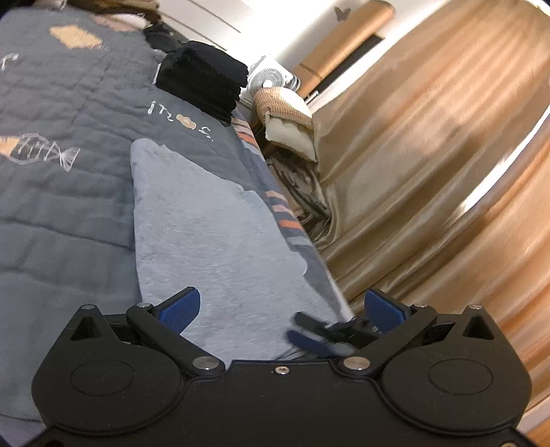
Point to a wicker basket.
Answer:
(283, 103)

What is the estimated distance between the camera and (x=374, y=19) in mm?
1334

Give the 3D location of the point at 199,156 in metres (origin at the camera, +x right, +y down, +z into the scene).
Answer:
(-0.158, -0.134, 0.460)

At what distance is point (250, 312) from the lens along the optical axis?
264 mm

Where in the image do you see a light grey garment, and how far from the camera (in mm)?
[213,240], 295 mm

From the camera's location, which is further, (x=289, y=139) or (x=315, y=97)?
(x=315, y=97)

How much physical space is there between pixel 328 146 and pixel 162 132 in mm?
1089

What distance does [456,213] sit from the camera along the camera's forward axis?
84.0 cm

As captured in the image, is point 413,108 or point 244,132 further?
point 413,108

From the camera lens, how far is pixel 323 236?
134.7 cm

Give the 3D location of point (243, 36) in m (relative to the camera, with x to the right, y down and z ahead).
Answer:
(-0.276, -1.339, 1.429)

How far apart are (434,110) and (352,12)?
4.351 feet

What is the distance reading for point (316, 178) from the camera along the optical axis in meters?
1.443

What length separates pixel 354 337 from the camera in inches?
8.54

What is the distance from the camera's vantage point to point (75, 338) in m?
0.061

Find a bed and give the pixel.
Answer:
[51,192]

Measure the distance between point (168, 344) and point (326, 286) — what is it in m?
0.424

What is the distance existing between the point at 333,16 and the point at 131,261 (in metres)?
2.280

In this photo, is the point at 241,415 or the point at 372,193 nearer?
the point at 241,415

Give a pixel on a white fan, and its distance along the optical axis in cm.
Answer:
[270, 77], 151.6 cm

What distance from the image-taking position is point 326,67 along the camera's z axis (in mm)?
1552
